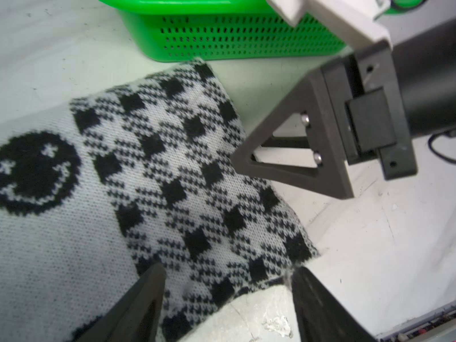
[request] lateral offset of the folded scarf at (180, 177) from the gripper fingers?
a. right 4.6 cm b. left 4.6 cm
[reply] b
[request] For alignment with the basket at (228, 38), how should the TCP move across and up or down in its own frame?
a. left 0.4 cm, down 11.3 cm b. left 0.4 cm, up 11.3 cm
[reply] b
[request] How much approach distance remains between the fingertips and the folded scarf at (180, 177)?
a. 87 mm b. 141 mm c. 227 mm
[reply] a
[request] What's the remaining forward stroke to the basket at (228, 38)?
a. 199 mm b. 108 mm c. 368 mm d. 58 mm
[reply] a
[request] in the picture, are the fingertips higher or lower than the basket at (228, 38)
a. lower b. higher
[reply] a
